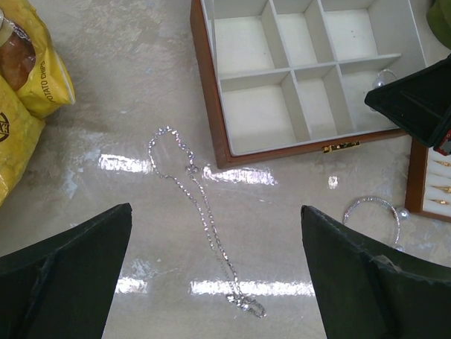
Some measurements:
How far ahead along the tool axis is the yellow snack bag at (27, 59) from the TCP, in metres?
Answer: approx. 0.124 metres
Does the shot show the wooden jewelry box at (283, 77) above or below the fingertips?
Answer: above
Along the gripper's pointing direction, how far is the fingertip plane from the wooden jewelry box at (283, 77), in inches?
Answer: approx. 7.6 inches
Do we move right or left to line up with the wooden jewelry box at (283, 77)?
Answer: right
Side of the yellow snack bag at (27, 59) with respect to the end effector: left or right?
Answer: left
